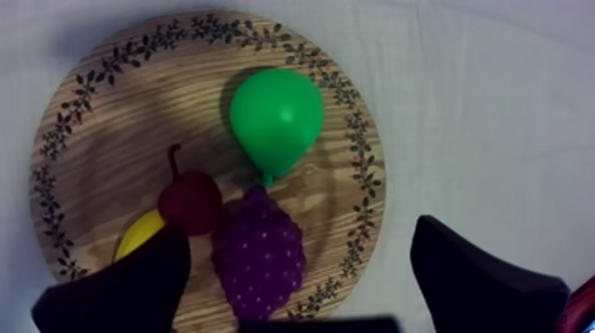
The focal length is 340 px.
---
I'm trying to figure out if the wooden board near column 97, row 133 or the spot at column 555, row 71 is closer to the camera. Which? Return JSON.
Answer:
{"result": "wooden board near column 97, row 133"}
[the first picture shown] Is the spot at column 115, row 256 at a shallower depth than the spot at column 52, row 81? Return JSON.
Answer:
{"result": false}
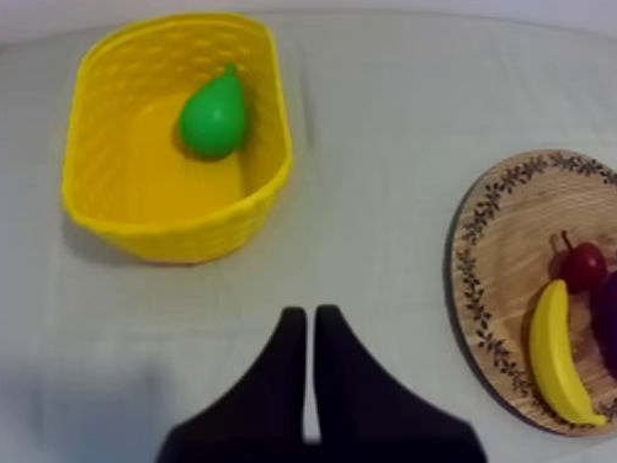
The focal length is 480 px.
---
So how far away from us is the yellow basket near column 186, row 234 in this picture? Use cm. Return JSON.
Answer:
{"result_cm": 35.3}
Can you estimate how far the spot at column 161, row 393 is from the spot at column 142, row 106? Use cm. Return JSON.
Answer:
{"result_cm": 30.7}
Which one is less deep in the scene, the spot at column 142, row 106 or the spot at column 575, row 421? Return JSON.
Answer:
{"result": "spot at column 575, row 421"}
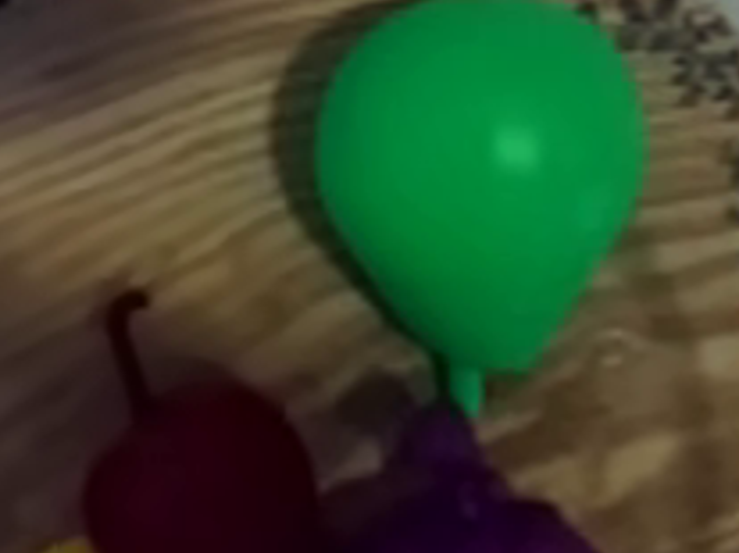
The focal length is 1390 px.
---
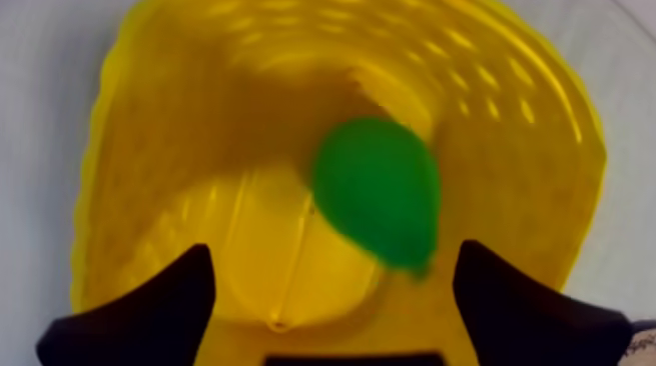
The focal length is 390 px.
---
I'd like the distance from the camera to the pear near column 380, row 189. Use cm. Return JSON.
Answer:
{"result_cm": 19.0}
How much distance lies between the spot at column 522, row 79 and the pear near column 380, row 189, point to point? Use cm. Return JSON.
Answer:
{"result_cm": 8.7}
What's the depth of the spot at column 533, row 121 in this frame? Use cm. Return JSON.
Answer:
{"result_cm": 14.8}
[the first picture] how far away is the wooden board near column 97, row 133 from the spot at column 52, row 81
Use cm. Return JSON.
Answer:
{"result_cm": 6.7}
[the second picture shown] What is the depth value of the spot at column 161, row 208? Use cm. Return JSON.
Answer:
{"result_cm": 46.8}
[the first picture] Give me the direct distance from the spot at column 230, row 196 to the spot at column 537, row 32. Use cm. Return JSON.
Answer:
{"result_cm": 48.7}
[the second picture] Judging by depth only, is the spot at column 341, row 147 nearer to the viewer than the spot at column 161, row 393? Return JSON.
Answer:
{"result": false}
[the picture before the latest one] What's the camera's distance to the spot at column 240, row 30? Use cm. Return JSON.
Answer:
{"result_cm": 32.2}
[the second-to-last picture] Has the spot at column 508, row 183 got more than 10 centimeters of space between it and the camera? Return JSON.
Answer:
{"result": true}
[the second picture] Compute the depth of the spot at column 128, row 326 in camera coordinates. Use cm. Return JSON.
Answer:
{"result_cm": 42.6}
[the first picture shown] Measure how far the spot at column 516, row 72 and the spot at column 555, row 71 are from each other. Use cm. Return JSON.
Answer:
{"result_cm": 12.0}
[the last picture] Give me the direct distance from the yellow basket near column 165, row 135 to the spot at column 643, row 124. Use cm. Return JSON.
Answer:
{"result_cm": 34.5}
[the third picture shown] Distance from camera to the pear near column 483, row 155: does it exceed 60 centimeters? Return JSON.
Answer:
{"result": false}
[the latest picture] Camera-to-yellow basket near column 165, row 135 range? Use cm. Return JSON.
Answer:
{"result_cm": 15.9}
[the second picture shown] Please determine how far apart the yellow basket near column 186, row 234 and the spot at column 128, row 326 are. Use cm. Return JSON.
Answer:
{"result_cm": 14.0}
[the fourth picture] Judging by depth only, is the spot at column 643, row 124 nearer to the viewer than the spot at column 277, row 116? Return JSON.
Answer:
{"result": false}
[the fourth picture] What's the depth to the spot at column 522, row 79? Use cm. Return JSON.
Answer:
{"result_cm": 13.8}
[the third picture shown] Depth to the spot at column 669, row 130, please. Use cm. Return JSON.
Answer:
{"result_cm": 33.9}
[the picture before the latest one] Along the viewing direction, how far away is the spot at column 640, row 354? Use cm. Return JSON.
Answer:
{"result_cm": 34.1}
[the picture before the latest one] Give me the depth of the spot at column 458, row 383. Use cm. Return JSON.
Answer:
{"result_cm": 31.6}
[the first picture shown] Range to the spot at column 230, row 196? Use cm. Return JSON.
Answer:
{"result_cm": 29.3}
